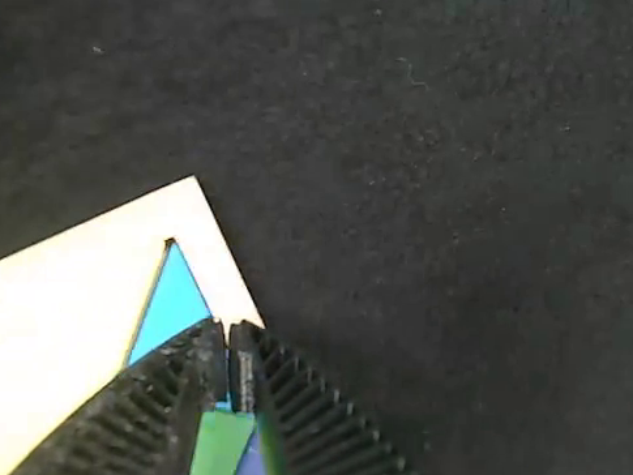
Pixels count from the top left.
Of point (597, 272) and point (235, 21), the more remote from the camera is point (597, 272).
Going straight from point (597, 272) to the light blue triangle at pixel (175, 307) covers 12.1 cm.
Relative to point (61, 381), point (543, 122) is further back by 2.5 cm.
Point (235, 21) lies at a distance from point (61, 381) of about 9.7 cm.
